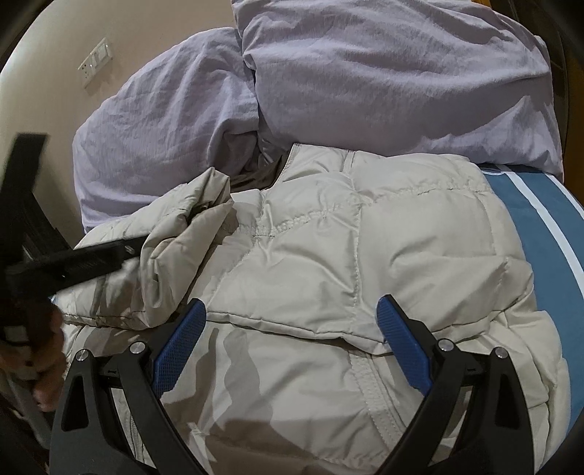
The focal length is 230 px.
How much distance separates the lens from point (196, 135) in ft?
1.03

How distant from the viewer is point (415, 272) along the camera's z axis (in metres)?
0.10

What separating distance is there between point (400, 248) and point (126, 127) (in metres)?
0.47

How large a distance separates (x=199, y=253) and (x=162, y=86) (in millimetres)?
333

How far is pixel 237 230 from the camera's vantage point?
0.20 m

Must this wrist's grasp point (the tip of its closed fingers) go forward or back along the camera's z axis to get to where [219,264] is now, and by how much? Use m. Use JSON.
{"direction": "forward", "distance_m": 0.038}

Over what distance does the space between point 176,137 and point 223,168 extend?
10.2 cm

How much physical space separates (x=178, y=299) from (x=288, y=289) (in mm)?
79

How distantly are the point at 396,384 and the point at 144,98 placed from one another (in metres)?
0.49

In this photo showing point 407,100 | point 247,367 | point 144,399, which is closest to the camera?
point 144,399

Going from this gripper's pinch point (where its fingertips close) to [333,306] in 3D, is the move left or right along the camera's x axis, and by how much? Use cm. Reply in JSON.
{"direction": "right", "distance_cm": 2.1}

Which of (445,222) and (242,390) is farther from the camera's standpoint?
(445,222)

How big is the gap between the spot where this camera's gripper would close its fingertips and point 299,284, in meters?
0.009

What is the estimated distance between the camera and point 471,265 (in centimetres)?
8.7

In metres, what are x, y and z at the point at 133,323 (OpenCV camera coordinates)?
(-0.122, 0.067, 0.132)

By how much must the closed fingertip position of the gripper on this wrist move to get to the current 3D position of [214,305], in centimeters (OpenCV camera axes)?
(-5.1, 0.8, 0.5)

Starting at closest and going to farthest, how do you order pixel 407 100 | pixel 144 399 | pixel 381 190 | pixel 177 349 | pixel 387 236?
pixel 144 399, pixel 177 349, pixel 387 236, pixel 381 190, pixel 407 100

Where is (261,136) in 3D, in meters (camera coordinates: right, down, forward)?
(-0.049, -0.158, 0.330)

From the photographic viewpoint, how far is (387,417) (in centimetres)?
6.5

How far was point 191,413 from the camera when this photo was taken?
0.08 meters

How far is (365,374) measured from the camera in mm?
86

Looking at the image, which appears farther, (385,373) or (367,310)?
(367,310)

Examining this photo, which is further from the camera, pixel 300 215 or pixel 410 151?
pixel 410 151

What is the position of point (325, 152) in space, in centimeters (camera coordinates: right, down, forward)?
(4.3, -10.8, 27.5)

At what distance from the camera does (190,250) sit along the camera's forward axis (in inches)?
6.01

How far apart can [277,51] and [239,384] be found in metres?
0.35

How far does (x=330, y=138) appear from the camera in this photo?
0.28 metres
